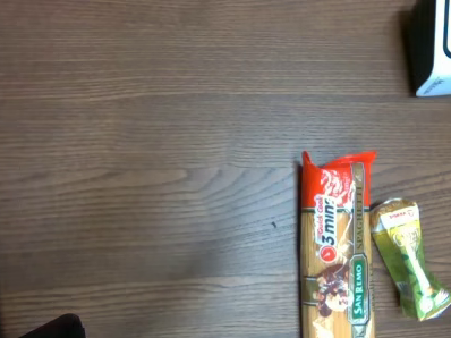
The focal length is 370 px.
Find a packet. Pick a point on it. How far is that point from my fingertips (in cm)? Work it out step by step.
Where the fingertips would meet: pixel (269, 335), depth ≈ 9.5 cm
Packet: pixel (425, 296), depth ≈ 39.8 cm
Ahead = object depth − fingertip depth = 39.8 − 9.5 = 30.3 cm
Right of the fingertips ≈ 16.6 cm
Down from the fingertips ≈ 6.5 cm
Straight-line distance = √(ahead² + right² + down²) = √(30.3² + 16.6² + 6.5²) = 35.2 cm
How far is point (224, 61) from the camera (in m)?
0.44
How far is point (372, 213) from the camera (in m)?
0.45
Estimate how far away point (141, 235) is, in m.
0.41
